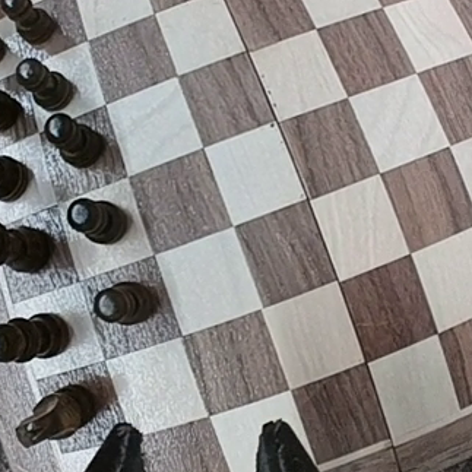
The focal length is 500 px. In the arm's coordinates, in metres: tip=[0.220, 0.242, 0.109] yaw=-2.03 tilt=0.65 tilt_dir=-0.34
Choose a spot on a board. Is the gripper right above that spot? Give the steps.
Board: pixel (368, 167)
Going straight down, the gripper lands at: (221, 382)
Gap right in the image ≈ 0.054 m
Gap up in the image ≈ 0.074 m
Image right, in the arm's axes = (cos(yaw), sin(yaw)) = (cos(-2.03), sin(-2.03)) = (-0.443, -0.896)
Image up, in the arm's axes = (-sin(yaw), cos(yaw)) = (0.896, -0.443)
Move = gap right × image right + gap up × image up = 0.054 × (-0.443, -0.896) + 0.074 × (0.896, -0.443) = (0.042, -0.081) m
Goal = tip + move = (0.220, 0.242) + (0.042, -0.081) = (0.262, 0.161) m
Distance to move = √(0.042² + (-0.081)²) = 0.091 m
Lined up (within 0.02 m)? 0.091 ≥ 0.02, so no
